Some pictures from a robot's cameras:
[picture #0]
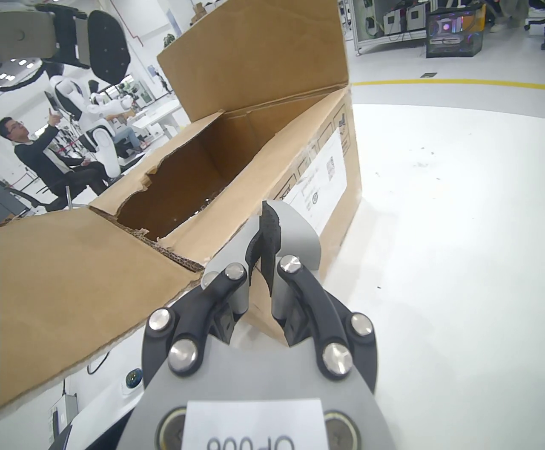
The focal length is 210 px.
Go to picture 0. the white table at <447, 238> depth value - 0.221 m
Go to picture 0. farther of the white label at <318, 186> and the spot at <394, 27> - The spot at <394, 27>
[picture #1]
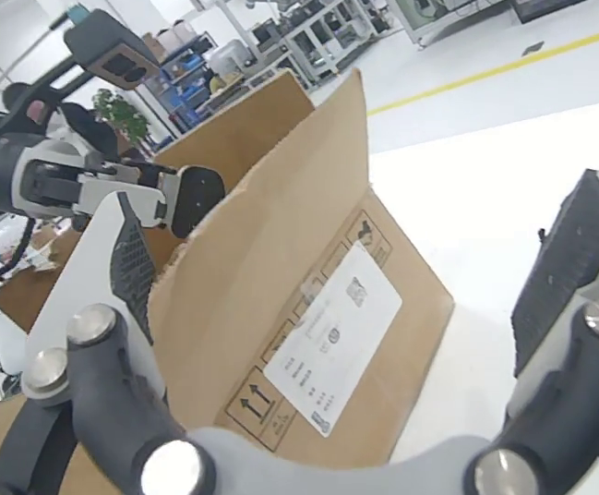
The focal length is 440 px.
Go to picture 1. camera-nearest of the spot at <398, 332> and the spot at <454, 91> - The spot at <398, 332>
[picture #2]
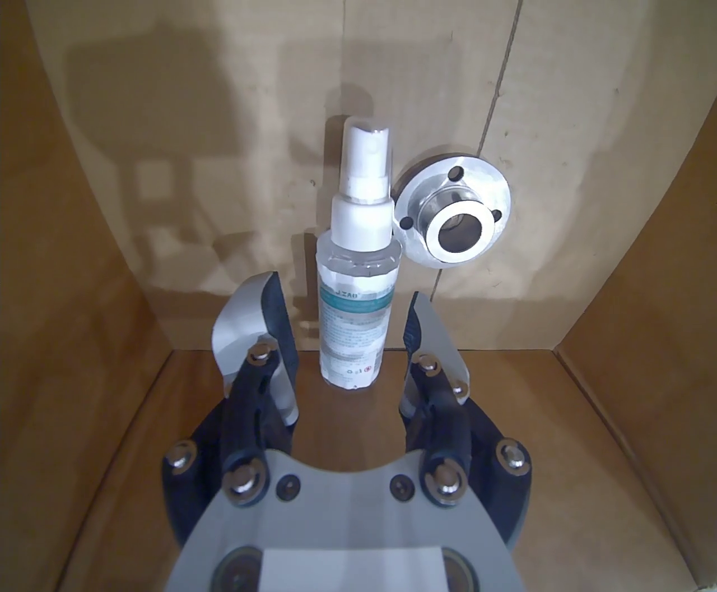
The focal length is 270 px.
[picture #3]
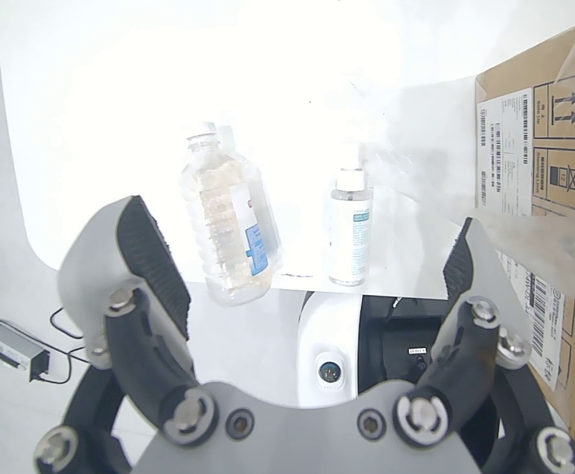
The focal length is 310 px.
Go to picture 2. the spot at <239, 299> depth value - 0.109 m
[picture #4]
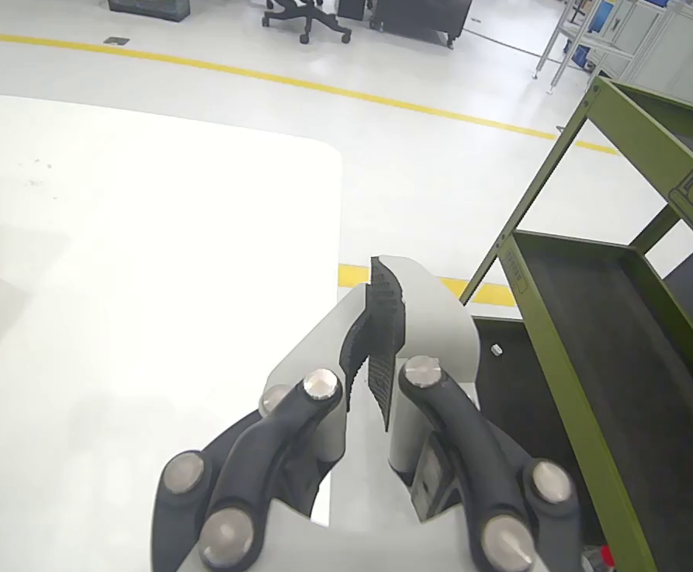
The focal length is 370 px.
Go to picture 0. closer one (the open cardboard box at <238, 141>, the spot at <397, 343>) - The spot at <397, 343>
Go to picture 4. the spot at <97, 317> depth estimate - 0.358 m
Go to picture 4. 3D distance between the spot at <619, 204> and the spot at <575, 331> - 1.937 m
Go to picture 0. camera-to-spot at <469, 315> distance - 0.169 m
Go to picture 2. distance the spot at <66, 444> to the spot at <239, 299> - 0.098 m
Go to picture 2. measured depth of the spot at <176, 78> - 0.097 m
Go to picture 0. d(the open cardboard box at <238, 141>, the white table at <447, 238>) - 0.318 m
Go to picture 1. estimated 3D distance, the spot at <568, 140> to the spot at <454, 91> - 2.362 m
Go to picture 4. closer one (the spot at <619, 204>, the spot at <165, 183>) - The spot at <165, 183>
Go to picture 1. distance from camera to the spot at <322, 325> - 0.327 m
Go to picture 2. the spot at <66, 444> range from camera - 0.104 m
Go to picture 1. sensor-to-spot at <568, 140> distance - 0.491 m
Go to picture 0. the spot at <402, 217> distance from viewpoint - 0.260 m
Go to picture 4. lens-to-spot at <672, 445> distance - 0.558 m
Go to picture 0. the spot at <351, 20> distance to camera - 2.892 m
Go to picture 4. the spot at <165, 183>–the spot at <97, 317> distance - 0.207 m
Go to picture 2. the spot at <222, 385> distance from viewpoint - 0.169 m
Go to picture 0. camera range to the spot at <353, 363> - 0.059 m
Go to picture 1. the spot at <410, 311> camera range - 0.385 m
